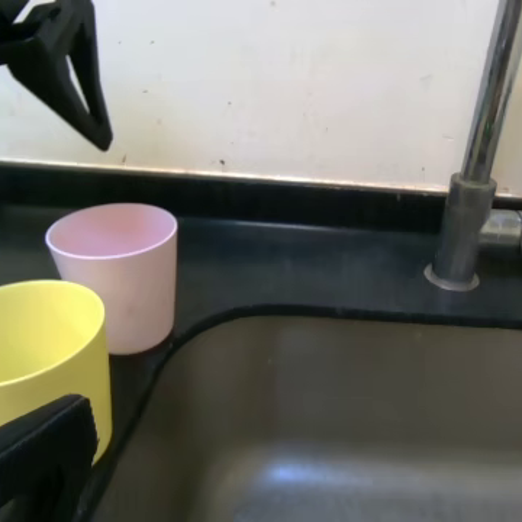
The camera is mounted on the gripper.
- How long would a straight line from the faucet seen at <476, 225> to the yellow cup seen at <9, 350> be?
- The faucet seen at <476, 225> and the yellow cup seen at <9, 350> are 33.0 cm apart.
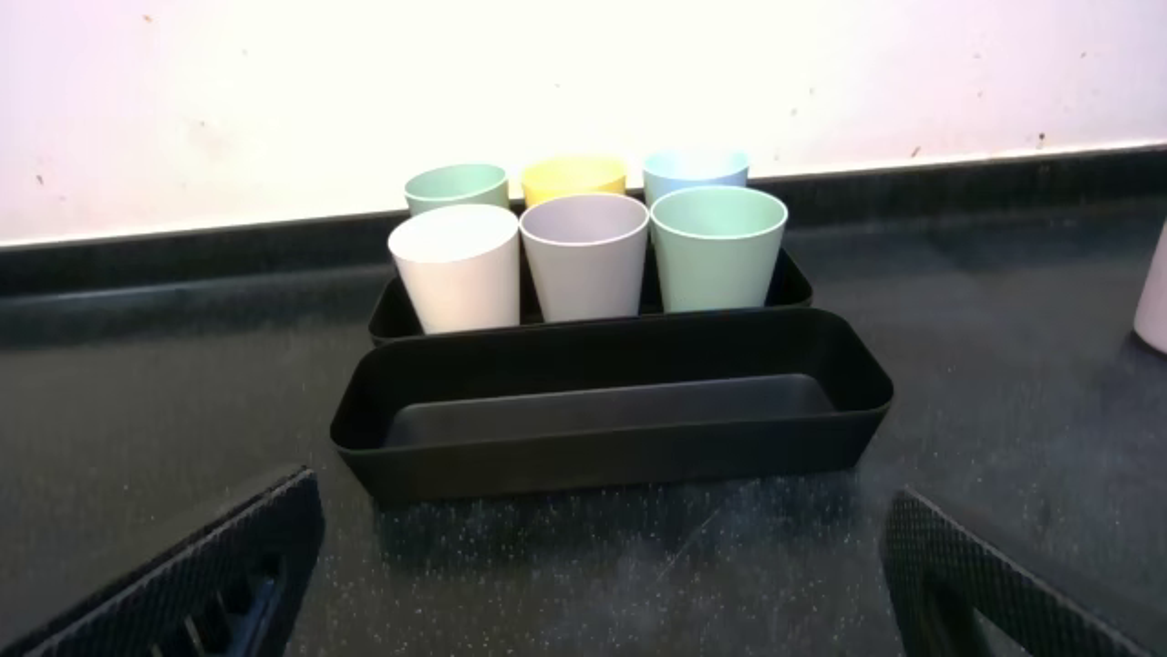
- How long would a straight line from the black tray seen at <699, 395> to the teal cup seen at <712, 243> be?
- The black tray seen at <699, 395> and the teal cup seen at <712, 243> are 8.5 cm apart.
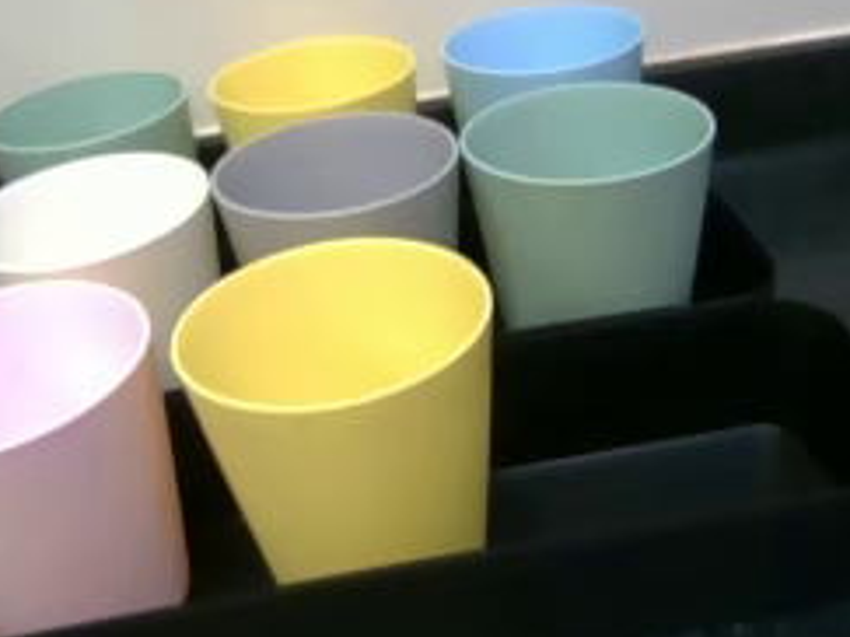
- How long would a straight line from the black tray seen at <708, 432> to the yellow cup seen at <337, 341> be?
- The black tray seen at <708, 432> and the yellow cup seen at <337, 341> are 12.6 cm apart.
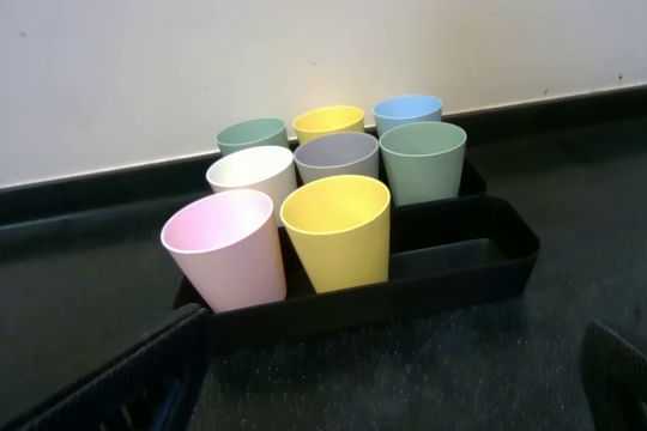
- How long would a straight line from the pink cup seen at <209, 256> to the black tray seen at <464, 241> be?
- The pink cup seen at <209, 256> and the black tray seen at <464, 241> are 21.5 cm apart.
